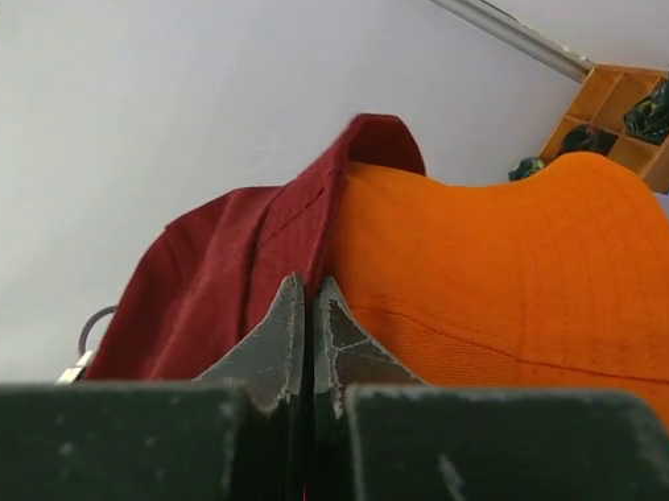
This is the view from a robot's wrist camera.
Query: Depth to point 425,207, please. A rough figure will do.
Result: 18 cm
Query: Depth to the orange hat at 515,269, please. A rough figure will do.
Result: 17 cm
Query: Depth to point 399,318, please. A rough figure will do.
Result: 15 cm
